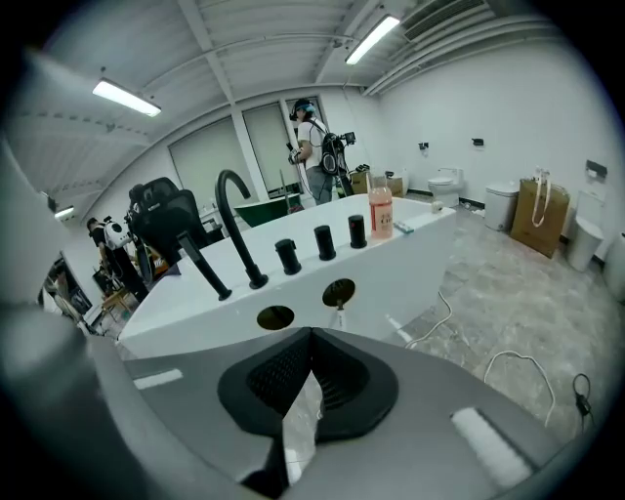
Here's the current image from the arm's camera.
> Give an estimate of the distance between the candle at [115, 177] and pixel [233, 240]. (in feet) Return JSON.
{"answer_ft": null}
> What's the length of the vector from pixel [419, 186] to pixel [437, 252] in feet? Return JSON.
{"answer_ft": 10.0}
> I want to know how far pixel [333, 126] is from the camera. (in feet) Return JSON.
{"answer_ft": 8.0}
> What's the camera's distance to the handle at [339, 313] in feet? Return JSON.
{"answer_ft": 1.4}
